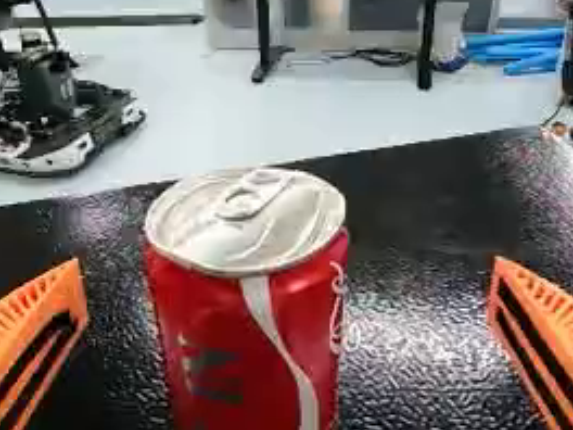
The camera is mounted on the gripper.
1. How far does point 348,57 lie from the point of view of this shot? (Unit: metres)
3.05 meters.
2. How far is point 307,77 from me, looking through this camera? (Unit: metres)
2.80 meters.
3. How far is point 383,98 from me, looking through this camera? (Unit: metres)
2.55 meters.
